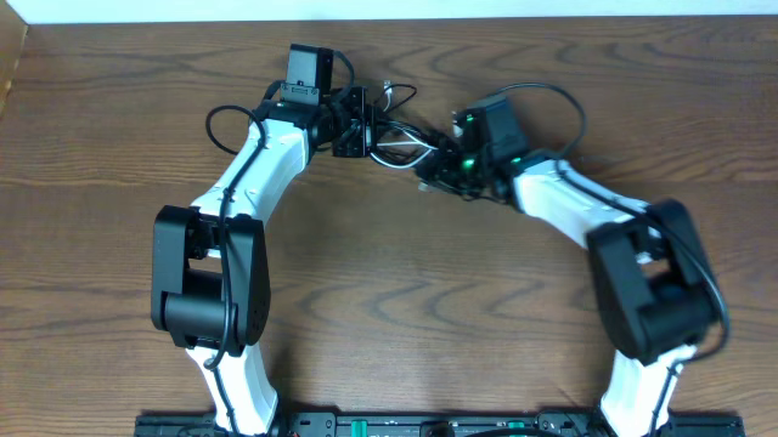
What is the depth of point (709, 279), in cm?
49.3
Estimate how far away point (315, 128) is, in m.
0.662
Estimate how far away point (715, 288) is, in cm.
49.3
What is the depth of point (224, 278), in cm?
48.9
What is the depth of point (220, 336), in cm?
50.7
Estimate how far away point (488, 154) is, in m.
0.784
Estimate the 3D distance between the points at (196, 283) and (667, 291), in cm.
42.8
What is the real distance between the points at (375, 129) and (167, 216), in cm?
38.8
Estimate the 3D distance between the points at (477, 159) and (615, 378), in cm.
34.1
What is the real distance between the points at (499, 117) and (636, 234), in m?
0.267
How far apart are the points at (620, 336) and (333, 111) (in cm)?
45.7
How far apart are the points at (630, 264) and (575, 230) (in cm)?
9.9
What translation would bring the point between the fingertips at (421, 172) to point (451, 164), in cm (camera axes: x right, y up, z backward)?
4.0, 0.5, 9.4
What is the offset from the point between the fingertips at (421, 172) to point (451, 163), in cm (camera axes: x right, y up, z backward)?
4.0, 0.7, 9.4
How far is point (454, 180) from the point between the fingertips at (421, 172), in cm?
10.4
